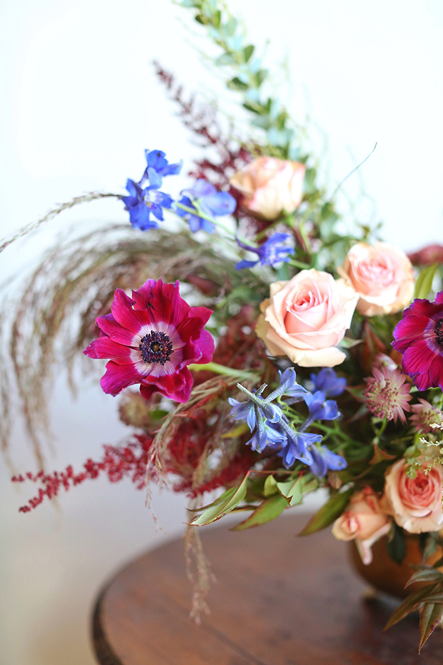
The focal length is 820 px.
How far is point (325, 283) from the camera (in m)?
0.490
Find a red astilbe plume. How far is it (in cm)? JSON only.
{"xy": [92, 470], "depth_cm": 52.7}
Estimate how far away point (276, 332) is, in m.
0.486
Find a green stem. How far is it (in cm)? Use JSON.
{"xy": [223, 370], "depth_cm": 51.3}
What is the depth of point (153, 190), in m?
0.486
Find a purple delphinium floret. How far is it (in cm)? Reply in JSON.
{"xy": [205, 204], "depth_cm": 53.8}
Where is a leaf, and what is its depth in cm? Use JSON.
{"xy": [264, 512], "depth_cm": 52.0}
